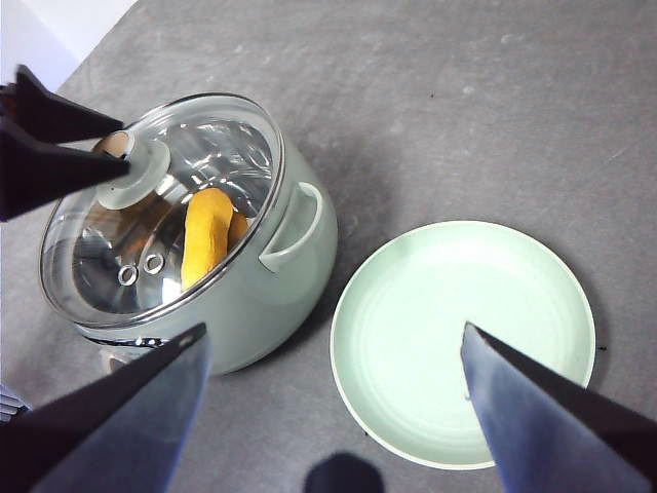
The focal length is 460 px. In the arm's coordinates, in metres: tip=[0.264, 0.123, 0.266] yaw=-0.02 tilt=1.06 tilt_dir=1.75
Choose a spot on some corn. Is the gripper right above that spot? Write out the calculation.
Corn: at (204, 235)
Going straight down, the gripper lands: below the picture
Error right in the picture ≈ -0.183 m
Error up in the picture ≈ 0.206 m
Picture right, in the arm's axes = (cos(yaw), sin(yaw)) = (cos(-0.02), sin(-0.02)) = (1.000, -0.020)
Picture up, in the arm's axes = (-sin(yaw), cos(yaw)) = (0.020, 1.000)
Move = error right * picture right + error up * picture up = -0.183 * (1.000, -0.020) + 0.206 * (0.020, 1.000) = (-0.179, 0.210) m
New position = tip + move = (0.264, 0.123) + (-0.179, 0.210) = (0.085, 0.333) m
Length of the move = sqrt((-0.179)^2 + 0.210^2) = 0.276 m
Lined up (within 0.02 m)? 0.276 >= 0.02, so no
